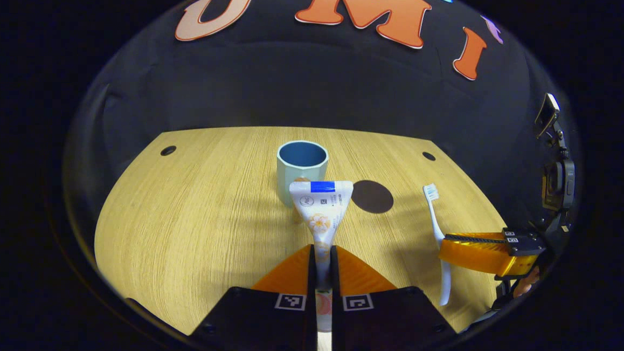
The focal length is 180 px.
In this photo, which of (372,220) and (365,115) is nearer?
(372,220)

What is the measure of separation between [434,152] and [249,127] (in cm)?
73.7

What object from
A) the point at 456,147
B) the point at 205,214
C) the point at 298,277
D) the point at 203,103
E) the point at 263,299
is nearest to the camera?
the point at 263,299

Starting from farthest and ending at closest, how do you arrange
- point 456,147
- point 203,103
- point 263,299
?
point 456,147 > point 203,103 > point 263,299

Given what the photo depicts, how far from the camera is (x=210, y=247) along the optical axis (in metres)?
0.240

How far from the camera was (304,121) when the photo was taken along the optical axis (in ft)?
1.749

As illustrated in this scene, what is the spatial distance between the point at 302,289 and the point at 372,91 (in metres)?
0.561

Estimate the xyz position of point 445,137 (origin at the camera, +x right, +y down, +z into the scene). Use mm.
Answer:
(624, -203, 610)

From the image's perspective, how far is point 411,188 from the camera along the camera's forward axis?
0.403 metres

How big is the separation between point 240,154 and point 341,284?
1.435 ft

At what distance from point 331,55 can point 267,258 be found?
1.796ft

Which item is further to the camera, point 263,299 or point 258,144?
point 258,144

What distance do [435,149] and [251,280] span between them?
2.690 ft

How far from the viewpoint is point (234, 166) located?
402 millimetres

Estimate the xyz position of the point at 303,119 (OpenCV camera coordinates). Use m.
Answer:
(-0.028, -0.204, 0.527)

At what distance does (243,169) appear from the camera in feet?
1.312

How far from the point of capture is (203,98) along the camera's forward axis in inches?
16.19

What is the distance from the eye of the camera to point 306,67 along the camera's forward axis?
0.382 metres

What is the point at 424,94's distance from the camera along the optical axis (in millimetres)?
446

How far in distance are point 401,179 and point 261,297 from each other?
1.504 feet

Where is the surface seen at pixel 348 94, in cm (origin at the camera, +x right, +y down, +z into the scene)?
(10.8, -28.1, 46.1)

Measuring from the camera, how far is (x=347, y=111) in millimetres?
516

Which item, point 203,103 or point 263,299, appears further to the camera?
point 203,103
